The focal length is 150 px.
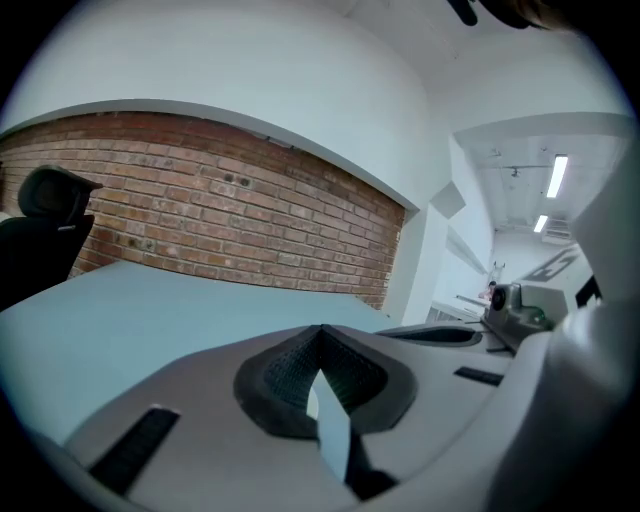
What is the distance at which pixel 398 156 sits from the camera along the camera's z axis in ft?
2.504

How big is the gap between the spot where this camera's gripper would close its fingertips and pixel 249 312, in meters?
0.408

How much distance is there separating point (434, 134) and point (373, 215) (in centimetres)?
97.9

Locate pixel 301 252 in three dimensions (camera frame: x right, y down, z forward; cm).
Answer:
(-8.8, -0.4, 72.5)

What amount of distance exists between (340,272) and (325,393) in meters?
0.653

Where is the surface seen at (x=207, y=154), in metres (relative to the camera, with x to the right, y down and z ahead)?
(-0.470, -0.415, 0.476)

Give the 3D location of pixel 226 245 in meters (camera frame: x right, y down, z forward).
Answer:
(-0.391, -0.033, 0.573)

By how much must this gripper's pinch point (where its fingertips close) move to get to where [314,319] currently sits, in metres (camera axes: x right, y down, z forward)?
(-0.025, 0.173, 0.379)

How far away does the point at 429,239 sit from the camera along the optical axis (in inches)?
35.75

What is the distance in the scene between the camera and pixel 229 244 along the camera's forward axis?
578 millimetres

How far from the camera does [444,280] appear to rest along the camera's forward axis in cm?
156.2

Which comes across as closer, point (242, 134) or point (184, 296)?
point (184, 296)

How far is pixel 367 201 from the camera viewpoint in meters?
0.861

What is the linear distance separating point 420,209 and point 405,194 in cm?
20.4

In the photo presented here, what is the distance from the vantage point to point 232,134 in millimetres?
501

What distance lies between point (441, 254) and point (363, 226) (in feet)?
2.442

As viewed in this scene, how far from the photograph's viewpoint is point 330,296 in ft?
2.510

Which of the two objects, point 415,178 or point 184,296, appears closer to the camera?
point 184,296

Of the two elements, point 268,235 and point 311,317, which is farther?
point 268,235

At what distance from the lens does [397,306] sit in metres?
0.947

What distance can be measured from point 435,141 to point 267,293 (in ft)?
5.410

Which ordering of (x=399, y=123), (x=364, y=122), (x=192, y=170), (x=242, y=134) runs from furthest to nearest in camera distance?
(x=399, y=123), (x=364, y=122), (x=242, y=134), (x=192, y=170)

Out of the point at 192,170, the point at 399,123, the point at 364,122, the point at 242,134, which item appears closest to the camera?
the point at 192,170

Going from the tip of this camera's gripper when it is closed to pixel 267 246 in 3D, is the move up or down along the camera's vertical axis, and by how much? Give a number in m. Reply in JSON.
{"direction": "up", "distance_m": 0.084}

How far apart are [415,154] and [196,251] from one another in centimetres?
140.5

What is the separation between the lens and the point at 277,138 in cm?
54.3

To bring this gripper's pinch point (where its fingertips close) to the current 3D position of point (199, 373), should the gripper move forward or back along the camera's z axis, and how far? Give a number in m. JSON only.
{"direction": "back", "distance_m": 0.069}
